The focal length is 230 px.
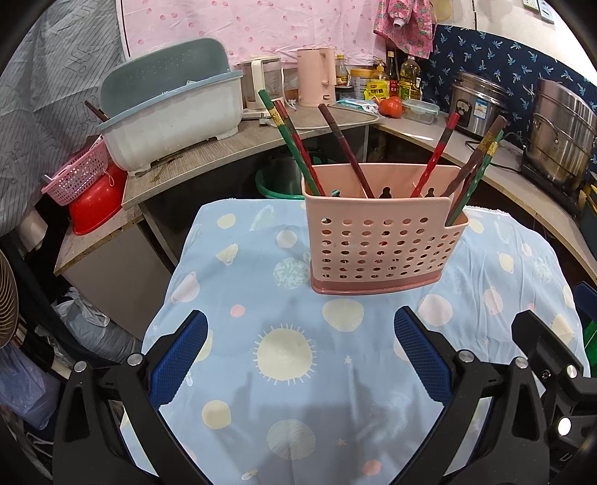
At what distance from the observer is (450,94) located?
0.820 m

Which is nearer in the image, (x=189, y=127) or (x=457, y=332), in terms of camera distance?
(x=457, y=332)

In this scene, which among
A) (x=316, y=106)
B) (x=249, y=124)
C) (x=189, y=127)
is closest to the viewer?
(x=189, y=127)

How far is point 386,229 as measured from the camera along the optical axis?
8.03 inches

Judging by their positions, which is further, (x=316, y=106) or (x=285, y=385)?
(x=316, y=106)

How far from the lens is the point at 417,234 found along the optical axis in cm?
20.8

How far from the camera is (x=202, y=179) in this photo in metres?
0.817

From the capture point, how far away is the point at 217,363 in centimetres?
22.1

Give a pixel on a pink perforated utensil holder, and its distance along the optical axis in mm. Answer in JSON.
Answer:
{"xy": [381, 243], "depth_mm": 220}

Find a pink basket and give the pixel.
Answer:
[74,179]

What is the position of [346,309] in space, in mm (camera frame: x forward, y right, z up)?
(263, 57, -80)

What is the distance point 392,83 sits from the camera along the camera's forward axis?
2.679ft

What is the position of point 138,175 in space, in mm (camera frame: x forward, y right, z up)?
(471, -416, 174)

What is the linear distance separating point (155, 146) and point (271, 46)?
60.5 cm

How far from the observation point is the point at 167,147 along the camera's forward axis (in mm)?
481

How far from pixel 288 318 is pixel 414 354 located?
7.63 inches

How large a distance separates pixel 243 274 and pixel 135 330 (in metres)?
0.724

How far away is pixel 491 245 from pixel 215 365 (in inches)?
17.51

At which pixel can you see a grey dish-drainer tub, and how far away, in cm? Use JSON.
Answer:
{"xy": [171, 108], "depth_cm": 41.3}

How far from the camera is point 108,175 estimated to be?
482 mm
